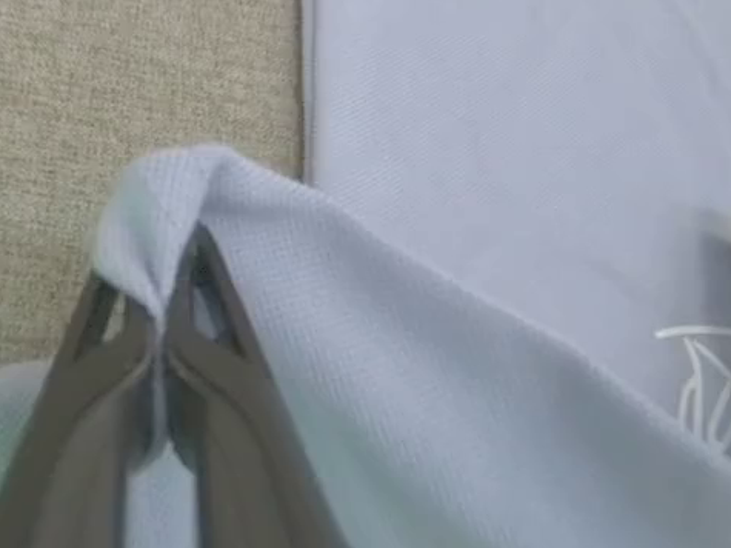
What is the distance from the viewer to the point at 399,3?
0.663 ft

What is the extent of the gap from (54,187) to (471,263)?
0.094 metres

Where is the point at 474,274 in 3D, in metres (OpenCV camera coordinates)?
(0.023, 0.000, 0.182)

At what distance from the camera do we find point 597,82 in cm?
23.0

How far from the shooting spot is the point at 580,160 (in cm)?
21.5

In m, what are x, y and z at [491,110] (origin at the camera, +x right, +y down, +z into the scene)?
(0.031, -0.042, 0.205)

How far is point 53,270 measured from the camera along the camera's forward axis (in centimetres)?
13.2

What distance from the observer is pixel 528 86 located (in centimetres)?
21.5

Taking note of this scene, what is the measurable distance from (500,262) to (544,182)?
0.030 metres

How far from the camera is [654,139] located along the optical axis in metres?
0.232

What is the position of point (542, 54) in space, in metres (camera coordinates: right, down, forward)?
(0.046, -0.060, 0.223)

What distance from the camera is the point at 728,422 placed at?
20.5cm

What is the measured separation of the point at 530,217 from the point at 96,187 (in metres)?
0.105

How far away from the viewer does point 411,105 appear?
0.191 metres

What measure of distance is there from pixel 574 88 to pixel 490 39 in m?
0.027

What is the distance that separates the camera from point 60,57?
5.71 inches
